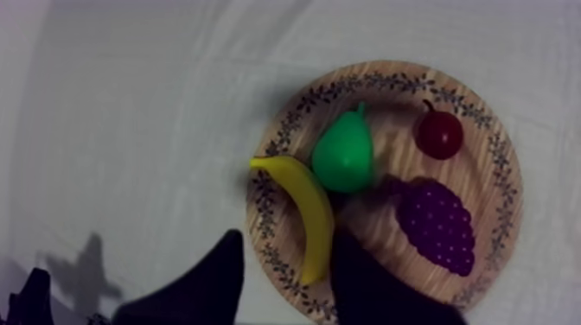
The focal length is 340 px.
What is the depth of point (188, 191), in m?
0.41
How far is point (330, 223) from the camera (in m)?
0.34
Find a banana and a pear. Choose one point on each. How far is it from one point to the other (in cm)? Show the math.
Banana: pixel (304, 212), depth ≈ 34.1 cm
Pear: pixel (344, 156), depth ≈ 31.9 cm
Gap in the image plane ≈ 6.8 cm
Depth gap = 34.1 − 31.9 = 2.2 cm
Straight-line distance = √(gap in the image plane² + depth gap²) = √(6.8² + 2.2²) = 7.1 cm
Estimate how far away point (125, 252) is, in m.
0.43
